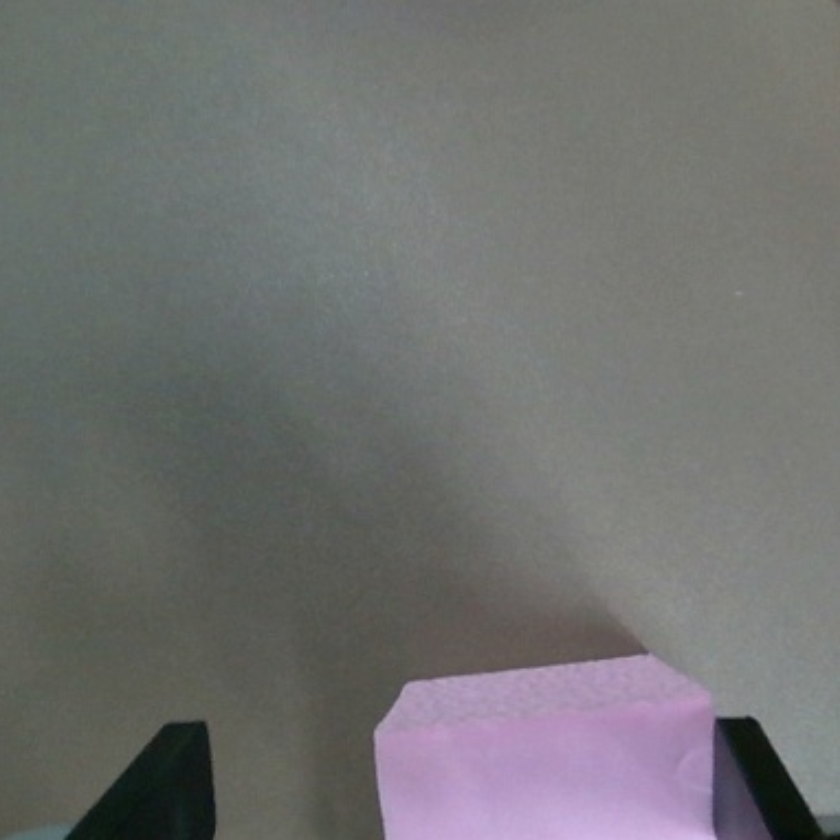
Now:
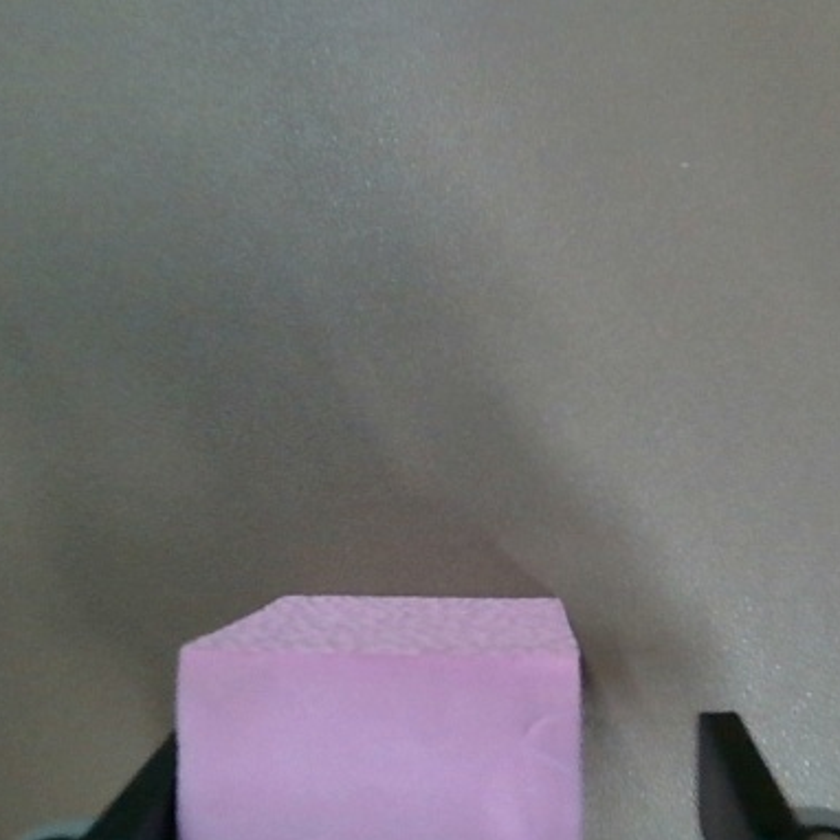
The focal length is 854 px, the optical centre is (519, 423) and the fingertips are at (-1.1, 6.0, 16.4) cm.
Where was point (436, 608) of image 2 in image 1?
[550, 675]
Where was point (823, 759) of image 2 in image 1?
out of view
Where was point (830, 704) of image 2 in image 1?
out of view
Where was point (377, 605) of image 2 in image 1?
[498, 680]
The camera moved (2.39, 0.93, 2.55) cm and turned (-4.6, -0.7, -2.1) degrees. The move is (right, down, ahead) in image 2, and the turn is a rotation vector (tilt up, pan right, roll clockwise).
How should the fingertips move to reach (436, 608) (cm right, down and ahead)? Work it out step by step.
Same point in image 1: (550, 675)
Lens distortion: small
Without the rotation = (550, 675) rotated by (4.6, 0.7, 2.1) degrees = (552, 603)
Shift in x = 552 - 436 = 116 px
Pixels from centre = 552 - 519 = 33 px
Depth = (focal length * move right - pixels from centre * move ahead) / shift = (854 * 2.39 - 33 * 2.55) / 116 = (2041.06 - 84.15) / 116 = 1956.91 / 116 = 16.9 cm
Right of the camera = (x - centre x) * depth / focal length = (436 - 519) * 16.9 / 854 = -1.6 cm
Down from the camera = (y - centre y) * depth / focal length = (608 - 423) * 16.9 / 854 = 3.7 cm
Offset = (right, down, depth) - fingertips = (-1.6, 3.7, 16.9) - (-1.1, 6.0, 16.4) = (-0.5, -2.3, 0.5) cm
Would the fingertips close on that exact spot? no
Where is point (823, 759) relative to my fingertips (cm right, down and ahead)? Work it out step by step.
Same point in image 1: out of view, so can't triangulate
Depth ~ 17.9 cm
Right of the camera = (x - centre x) * depth / focal length = (823 - 519) * 17.9 / 854 = 6.4 cm
Down from the camera = (y - centre y) * depth / focal length = (759 - 423) * 17.9 / 854 = 7.0 cm
Offset = (right, down, depth) - fingertips = (6.4, 7.0, 17.9) - (-1.1, 6.0, 16.4) = (7.5, 1.0, 1.5) cm
Would the fingertips close on that exact spot? no
